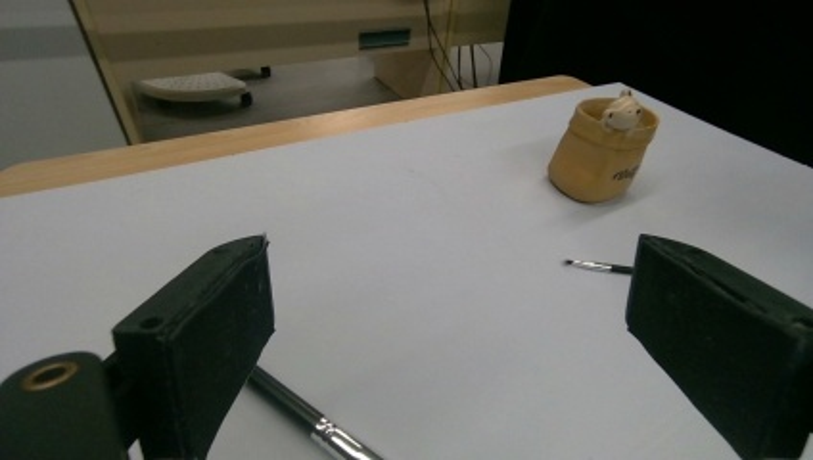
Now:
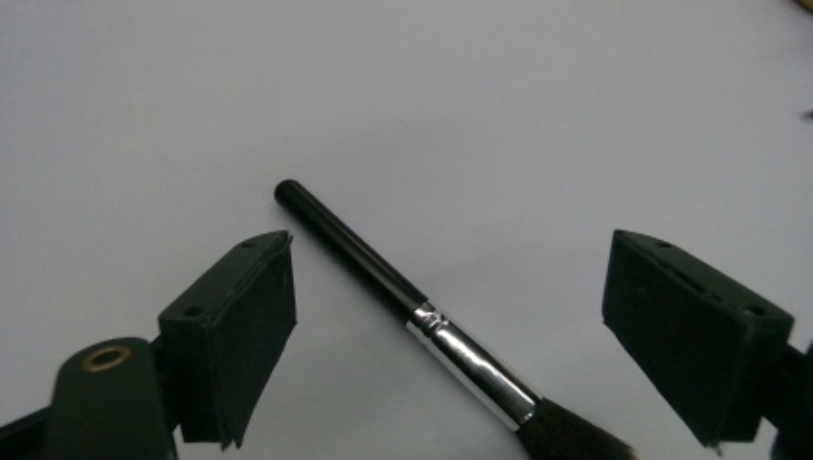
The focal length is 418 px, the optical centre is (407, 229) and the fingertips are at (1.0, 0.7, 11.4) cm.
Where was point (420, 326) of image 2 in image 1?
[320, 434]
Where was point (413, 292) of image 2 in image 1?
[314, 412]
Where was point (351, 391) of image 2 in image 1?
out of view
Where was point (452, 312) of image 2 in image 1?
[346, 421]
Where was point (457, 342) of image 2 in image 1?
[344, 445]
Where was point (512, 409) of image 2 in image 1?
out of view
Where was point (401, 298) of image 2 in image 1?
[306, 417]
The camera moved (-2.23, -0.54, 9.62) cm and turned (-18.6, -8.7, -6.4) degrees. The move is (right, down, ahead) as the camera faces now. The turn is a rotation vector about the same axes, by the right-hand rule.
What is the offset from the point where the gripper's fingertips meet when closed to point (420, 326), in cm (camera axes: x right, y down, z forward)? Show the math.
Same point in image 1: (320, 434)
Lens distortion: small
With the camera's turn undone = (320, 434) rotated by (18.6, 8.7, 6.4) degrees = (377, 276)
Parallax in y = 276 - 326 = -50 px
Pixels from centre = 276 - 229 = 47 px
Depth = (focal length * move down - pixels from centre * move ahead) / parallax = (418 * (-0.54) - 47 * 9.62) / (-50) = (-225.72 - 452.14) / (-50) = -677.86 / (-50) = 13.6 cm
Right of the camera = (x - centre x) * depth / focal length = (420 - 407) * 13.6 / 418 = 0.4 cm
Down from the camera = (y - centre y) * depth / focal length = (326 - 229) * 13.6 / 418 = 3.2 cm
Offset = (right, down, depth) - fingertips = (0.4, 3.2, 13.6) - (1.0, 0.7, 11.4) = (-0.6, 2.5, 2.2) cm
Is that point where the fingertips would close? no
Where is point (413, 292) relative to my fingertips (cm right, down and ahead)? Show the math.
Same point in image 1: (314, 412)
Lens distortion: small
With the camera's turn undone = (314, 412) rotated by (18.6, 8.7, 6.4) degrees = (373, 257)
Parallax in x = 373 - 413 = -40 px
Pixels from centre = 373 - 407 = -34 px
Depth = (focal length * move right - pixels from centre * move ahead) / parallax = (418 * (-2.23) - (-34) * 9.62) / (-40) = (-932.14 - (-327.08)) / (-40) = -605.06 / (-40) = 15.1 cm
Right of the camera = (x - centre x) * depth / focal length = (413 - 407) * 15.1 / 418 = 0.2 cm
Down from the camera = (y - centre y) * depth / focal length = (292 - 229) * 15.1 / 418 = 2.3 cm
Offset = (right, down, depth) - fingertips = (0.2, 2.3, 15.1) - (1.0, 0.7, 11.4) = (-0.8, 1.6, 3.7) cm
Is that point where the fingertips would close? no
